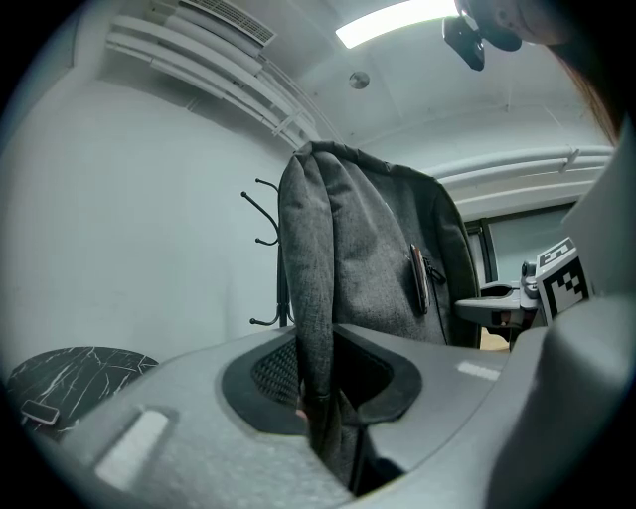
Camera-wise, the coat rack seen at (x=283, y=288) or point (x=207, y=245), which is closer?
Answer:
Pretty sure it's the coat rack seen at (x=283, y=288).
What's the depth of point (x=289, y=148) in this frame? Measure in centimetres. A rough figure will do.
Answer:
About 176 centimetres.
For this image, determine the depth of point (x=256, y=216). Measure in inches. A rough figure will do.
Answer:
52 inches.
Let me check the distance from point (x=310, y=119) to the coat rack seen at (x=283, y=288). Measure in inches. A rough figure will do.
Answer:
Around 72 inches, point to point.
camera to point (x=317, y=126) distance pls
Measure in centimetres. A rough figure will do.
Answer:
I'd estimate 154 centimetres.
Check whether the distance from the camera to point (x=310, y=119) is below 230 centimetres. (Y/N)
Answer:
Y
